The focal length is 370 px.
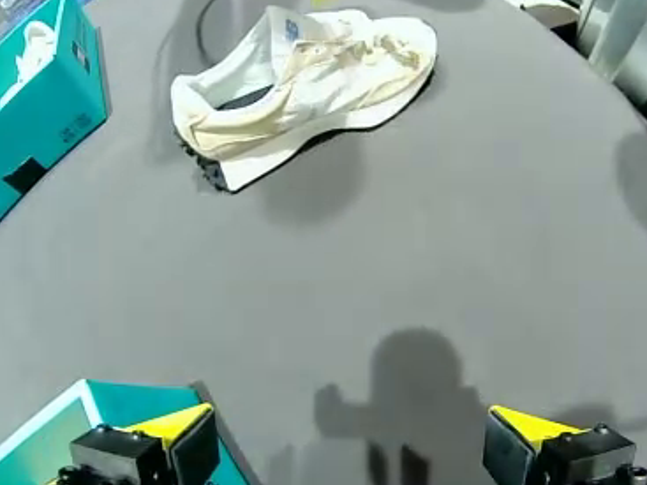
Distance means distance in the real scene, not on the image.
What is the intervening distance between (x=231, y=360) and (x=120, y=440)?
0.800 ft

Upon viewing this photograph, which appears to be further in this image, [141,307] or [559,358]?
[141,307]

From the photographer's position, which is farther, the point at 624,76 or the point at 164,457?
the point at 624,76

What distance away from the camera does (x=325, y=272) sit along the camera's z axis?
322mm

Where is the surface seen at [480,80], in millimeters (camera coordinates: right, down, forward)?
(177, -196, 383)

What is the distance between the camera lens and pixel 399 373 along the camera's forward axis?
28.0 cm

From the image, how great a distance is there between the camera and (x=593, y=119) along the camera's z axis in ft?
1.13

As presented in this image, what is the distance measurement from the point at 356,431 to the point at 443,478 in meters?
0.08

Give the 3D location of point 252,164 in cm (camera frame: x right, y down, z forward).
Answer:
(-6.9, -7.6, 35.5)

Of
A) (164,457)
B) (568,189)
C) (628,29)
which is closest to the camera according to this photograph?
(164,457)

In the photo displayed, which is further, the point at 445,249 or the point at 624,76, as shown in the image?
the point at 624,76

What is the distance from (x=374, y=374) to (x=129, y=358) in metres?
0.24

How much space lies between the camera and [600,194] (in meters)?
0.31

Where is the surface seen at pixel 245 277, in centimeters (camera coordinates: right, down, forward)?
(-7.0, 3.1, 33.2)

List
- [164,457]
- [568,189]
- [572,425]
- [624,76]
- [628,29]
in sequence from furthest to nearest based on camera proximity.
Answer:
[624,76]
[628,29]
[568,189]
[572,425]
[164,457]

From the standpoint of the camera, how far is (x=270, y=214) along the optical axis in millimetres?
352

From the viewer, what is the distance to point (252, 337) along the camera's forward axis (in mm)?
310

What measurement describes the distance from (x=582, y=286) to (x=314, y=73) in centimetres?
30.8

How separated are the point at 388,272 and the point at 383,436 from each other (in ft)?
0.45

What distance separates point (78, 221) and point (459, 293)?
0.44m

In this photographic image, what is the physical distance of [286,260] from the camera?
1.089 ft

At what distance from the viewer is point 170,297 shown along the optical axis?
33.6 cm

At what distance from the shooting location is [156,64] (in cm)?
48.6
